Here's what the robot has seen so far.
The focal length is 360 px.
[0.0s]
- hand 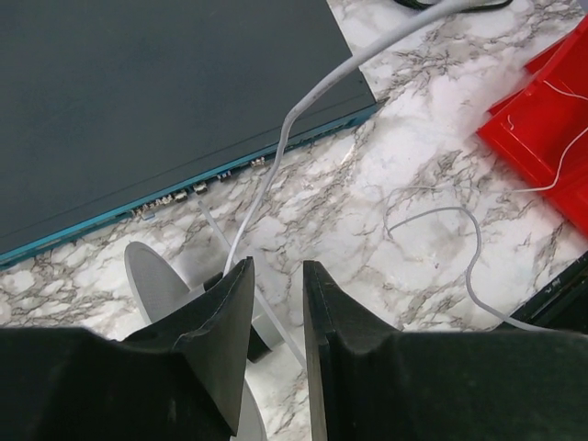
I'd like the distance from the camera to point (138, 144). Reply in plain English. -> 36.8 cm, roughly.
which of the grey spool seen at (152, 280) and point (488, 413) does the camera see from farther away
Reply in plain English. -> Probably the grey spool seen at (152, 280).
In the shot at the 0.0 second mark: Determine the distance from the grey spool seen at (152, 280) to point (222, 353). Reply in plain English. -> Just about 19.9 cm.
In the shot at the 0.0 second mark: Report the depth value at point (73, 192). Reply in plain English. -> Close to 35.3 cm.
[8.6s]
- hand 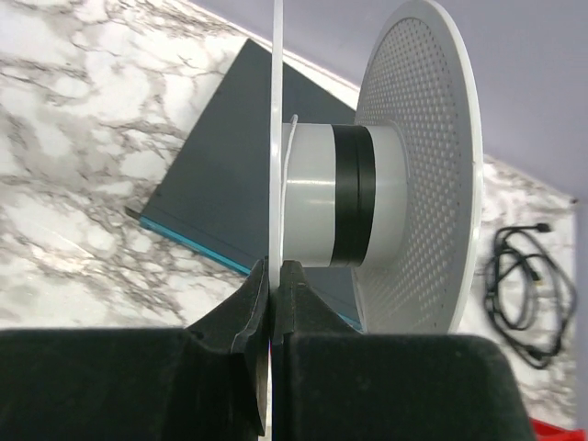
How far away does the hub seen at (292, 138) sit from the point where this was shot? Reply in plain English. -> Roughly 17.2 cm from the viewpoint.
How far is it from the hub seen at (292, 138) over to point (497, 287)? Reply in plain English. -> They're about 58.6 cm apart.
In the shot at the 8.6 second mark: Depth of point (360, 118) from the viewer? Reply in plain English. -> Approximately 23.4 cm.
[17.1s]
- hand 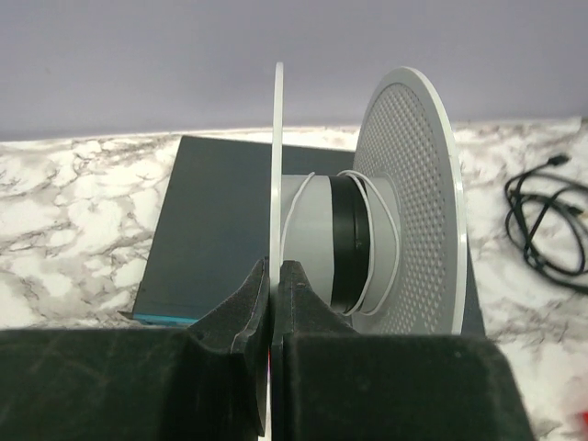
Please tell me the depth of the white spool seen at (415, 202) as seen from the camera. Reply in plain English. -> It's 15.7 cm away.
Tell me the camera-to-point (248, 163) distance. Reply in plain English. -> 55.3 cm.
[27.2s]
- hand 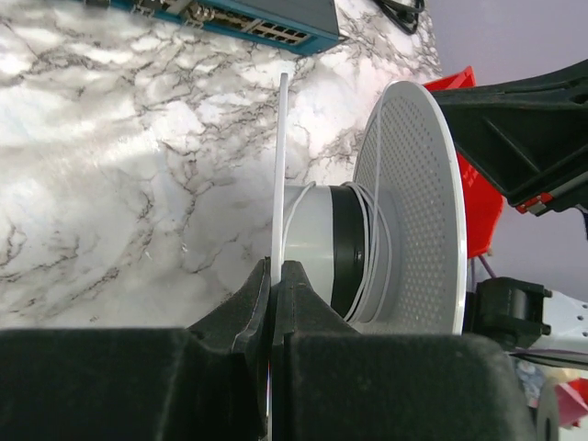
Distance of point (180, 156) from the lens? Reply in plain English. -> Roughly 27.3 cm from the viewpoint.
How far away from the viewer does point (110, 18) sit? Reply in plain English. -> 24.2 cm.
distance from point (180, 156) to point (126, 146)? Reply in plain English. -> They're about 4.0 cm apart.
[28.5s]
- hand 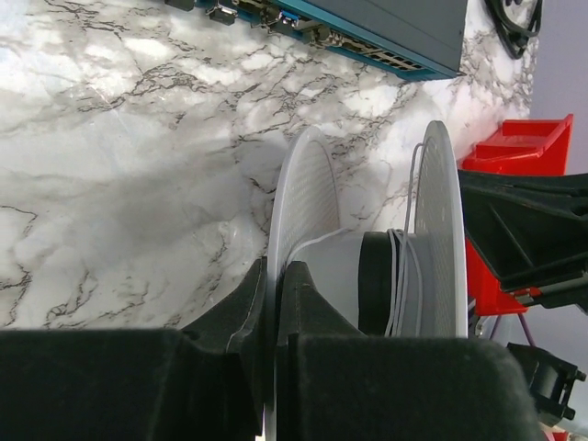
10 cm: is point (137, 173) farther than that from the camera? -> yep
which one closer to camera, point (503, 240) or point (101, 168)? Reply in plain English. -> Point (101, 168), I think.
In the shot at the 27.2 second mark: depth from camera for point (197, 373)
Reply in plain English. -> The depth is 4.2 cm.
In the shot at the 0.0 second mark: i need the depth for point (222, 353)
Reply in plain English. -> Estimated at 8.6 cm.
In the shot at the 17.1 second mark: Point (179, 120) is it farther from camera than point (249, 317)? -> yep
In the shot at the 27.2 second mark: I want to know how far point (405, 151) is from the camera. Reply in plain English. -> Its depth is about 17.0 cm.
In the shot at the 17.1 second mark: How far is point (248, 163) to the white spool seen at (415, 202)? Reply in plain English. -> 42.3 cm or so.
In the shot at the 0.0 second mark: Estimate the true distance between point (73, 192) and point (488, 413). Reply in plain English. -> About 40.4 cm apart.
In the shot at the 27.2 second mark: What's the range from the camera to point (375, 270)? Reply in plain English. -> I'd estimate 17.4 cm.
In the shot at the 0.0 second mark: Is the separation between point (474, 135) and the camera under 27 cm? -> nope
